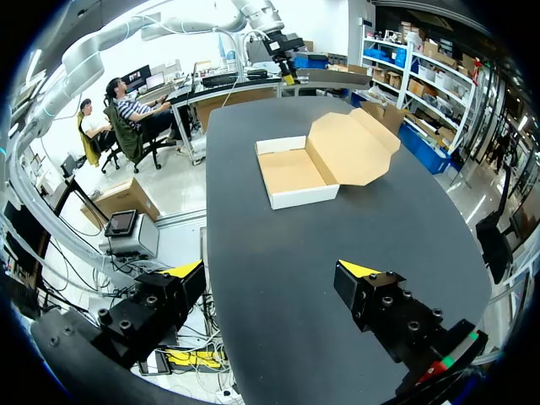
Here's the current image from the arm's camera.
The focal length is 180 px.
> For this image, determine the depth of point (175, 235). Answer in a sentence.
From the lens, point (175, 235) is about 107.3cm away.
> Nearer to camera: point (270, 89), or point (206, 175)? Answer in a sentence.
Comparing how far point (270, 89) and point (206, 175) are from the camera, the nearer is point (206, 175).
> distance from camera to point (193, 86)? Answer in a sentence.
From the viewpoint of this photo, point (193, 86) is 123.7cm away.
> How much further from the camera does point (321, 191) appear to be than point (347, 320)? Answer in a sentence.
Point (321, 191) is farther from the camera than point (347, 320) by 13.1cm.
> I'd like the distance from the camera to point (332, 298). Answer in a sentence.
From the lens, point (332, 298) is about 24.0cm away.
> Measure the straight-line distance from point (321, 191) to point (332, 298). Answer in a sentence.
A straight line from point (321, 191) to point (332, 298) would be 20.2cm long.
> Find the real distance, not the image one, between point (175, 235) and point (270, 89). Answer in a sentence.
From point (175, 235) to point (270, 89) it is 146.6cm.
